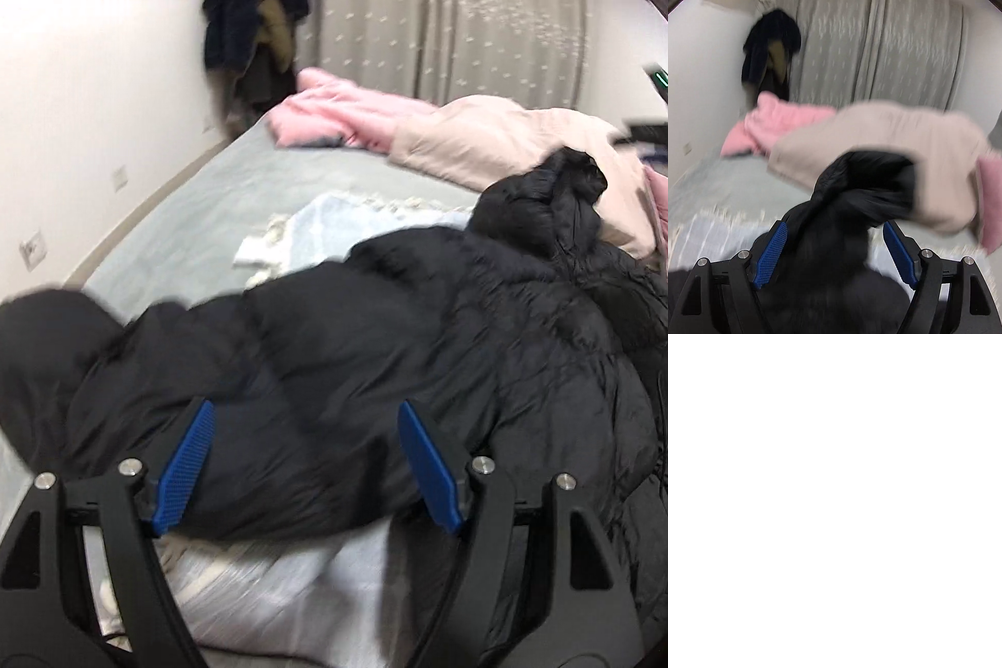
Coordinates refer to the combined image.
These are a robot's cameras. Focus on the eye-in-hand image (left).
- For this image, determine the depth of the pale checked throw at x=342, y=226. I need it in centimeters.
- 41.8 centimeters.
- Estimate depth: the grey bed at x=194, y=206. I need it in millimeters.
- 426 millimeters.
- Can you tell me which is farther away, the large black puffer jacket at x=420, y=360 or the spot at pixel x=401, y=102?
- The spot at pixel x=401, y=102.
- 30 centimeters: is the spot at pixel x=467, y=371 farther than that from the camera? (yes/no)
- No.
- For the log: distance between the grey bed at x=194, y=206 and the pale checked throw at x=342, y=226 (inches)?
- 9.1 inches.
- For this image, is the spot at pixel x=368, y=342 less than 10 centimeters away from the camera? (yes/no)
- No.
